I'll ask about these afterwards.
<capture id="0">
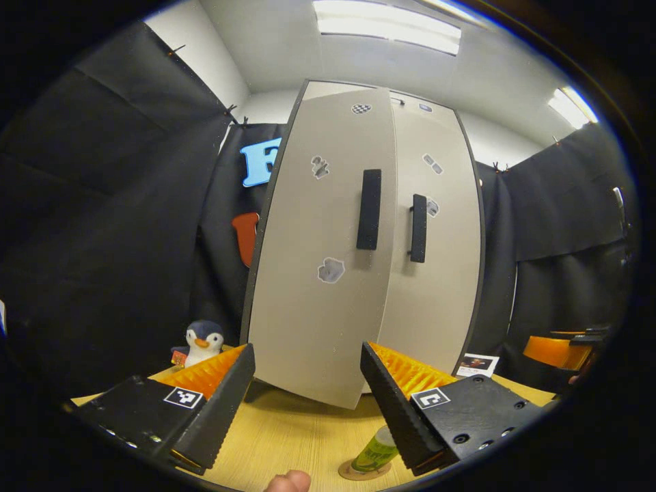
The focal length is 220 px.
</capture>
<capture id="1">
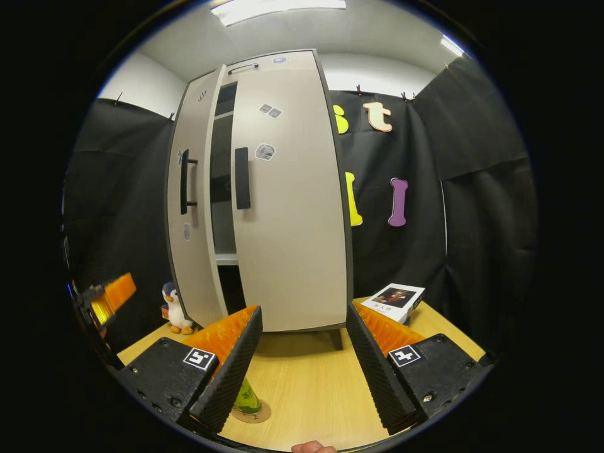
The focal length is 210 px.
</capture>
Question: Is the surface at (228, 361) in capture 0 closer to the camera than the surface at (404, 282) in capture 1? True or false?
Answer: True.

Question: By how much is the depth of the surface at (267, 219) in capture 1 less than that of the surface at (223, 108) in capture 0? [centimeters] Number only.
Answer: 55.9

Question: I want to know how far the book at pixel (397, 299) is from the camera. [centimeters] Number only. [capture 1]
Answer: 57.6

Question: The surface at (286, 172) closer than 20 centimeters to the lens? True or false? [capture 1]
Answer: False.

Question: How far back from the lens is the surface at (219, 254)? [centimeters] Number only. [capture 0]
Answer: 96.1

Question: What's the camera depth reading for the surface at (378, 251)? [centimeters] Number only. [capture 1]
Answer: 101.7

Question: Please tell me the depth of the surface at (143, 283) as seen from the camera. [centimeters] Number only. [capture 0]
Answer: 60.1

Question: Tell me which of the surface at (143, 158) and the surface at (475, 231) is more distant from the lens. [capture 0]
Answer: surface at (143, 158)

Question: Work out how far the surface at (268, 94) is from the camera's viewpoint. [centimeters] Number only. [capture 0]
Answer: 179.8

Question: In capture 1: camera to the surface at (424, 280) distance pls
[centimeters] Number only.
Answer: 107.5

